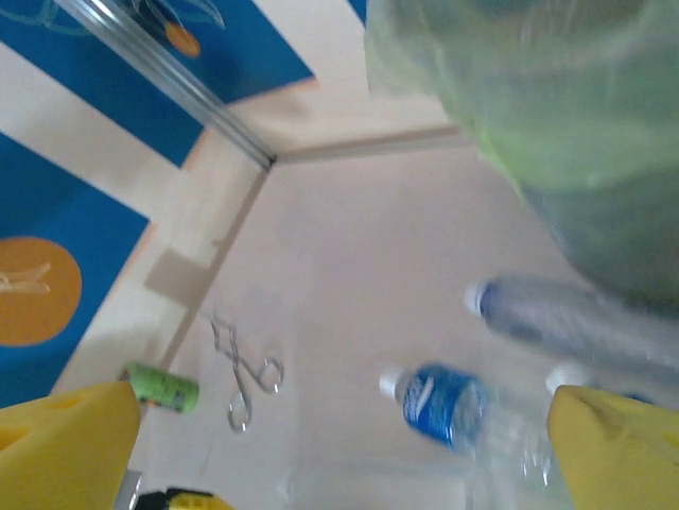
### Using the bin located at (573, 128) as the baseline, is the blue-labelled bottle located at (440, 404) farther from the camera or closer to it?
farther

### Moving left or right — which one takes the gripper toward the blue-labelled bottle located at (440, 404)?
right

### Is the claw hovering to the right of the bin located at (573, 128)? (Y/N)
N

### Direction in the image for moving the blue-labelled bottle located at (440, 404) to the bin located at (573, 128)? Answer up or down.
up

